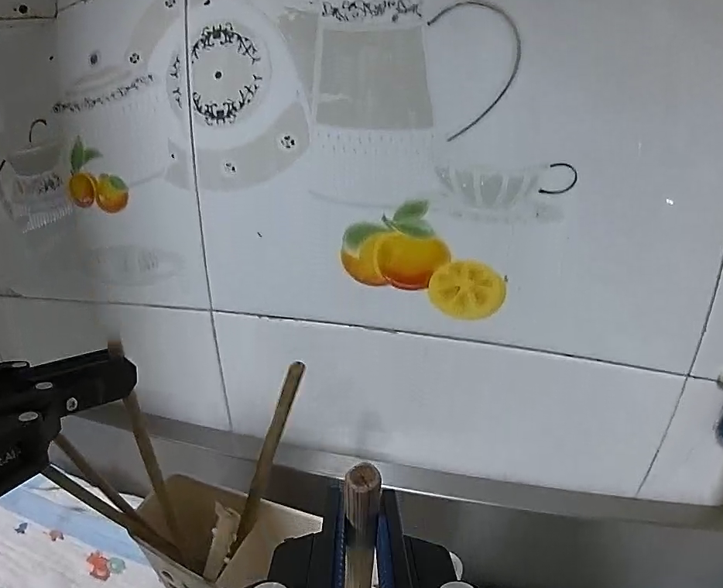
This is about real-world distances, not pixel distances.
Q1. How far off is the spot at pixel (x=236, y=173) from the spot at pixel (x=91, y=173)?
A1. Approximately 13.0 cm

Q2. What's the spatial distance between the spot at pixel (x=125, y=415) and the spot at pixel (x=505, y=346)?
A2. Approximately 33.2 cm

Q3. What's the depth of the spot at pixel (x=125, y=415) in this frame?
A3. Approximately 38.9 cm

